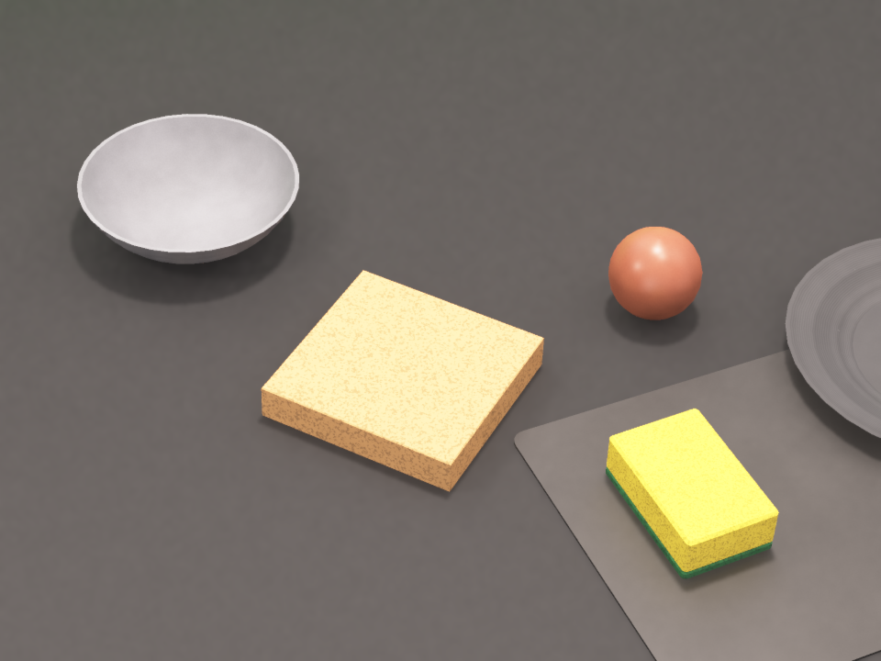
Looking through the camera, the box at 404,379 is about five feet away.
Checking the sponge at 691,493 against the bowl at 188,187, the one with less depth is the sponge.
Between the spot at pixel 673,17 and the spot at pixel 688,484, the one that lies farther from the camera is the spot at pixel 673,17.
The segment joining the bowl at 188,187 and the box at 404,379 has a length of one foot.
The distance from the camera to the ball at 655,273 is five feet.
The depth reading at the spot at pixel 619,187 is five feet.
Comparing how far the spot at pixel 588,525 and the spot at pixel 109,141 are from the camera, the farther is the spot at pixel 109,141.
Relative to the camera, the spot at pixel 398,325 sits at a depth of five feet.
